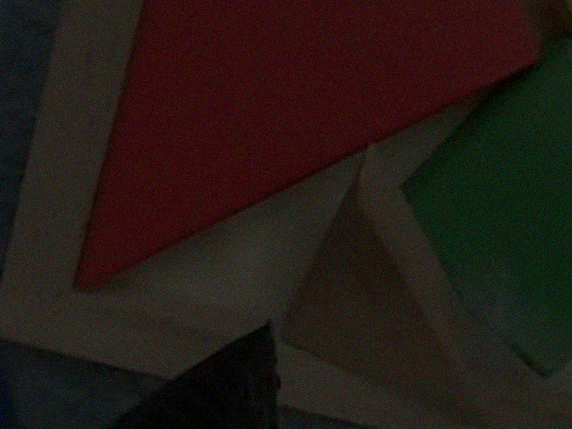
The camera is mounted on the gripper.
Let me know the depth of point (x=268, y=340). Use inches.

5.0 inches.

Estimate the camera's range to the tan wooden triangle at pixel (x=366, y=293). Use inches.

4.7 inches.

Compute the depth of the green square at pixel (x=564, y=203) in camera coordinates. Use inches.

4.7 inches.

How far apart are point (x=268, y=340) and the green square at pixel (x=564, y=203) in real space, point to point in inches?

1.8 inches.

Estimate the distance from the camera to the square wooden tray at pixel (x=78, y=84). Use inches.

4.5 inches.

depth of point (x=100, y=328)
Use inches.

5.0 inches.

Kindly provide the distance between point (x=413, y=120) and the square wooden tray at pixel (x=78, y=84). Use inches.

1.7 inches.

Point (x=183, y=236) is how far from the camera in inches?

4.8 inches.

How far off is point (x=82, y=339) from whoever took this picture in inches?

5.0 inches.

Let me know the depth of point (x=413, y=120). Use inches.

4.6 inches.

